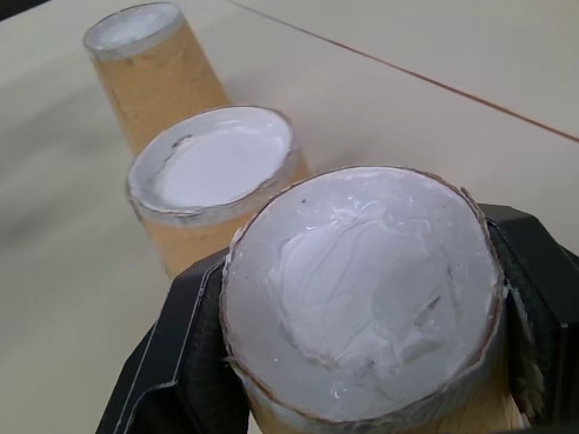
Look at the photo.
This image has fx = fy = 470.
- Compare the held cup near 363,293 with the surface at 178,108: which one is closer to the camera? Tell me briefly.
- The held cup near 363,293 is closest.
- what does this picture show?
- a black gripper is around a tan, cup-like cylinder with a white top, with two similar ones standing behind it on a pale surface.
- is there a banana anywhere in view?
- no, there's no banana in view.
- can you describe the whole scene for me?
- three tan cylinders with white tops, which look like cups, sit in a diagonal line over a pale surface. the nearest one is between the black jaws of a gripper. a thin reddish-brown line runs across the surface in the upper right.
